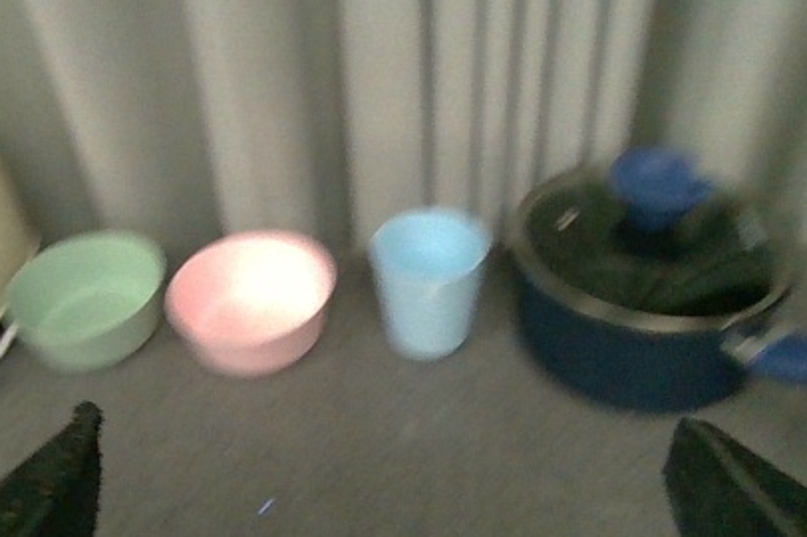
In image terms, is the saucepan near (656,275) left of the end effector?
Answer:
no
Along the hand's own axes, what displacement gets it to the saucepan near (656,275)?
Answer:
right: 0.200 m, down: 0.176 m, forward: 0.336 m
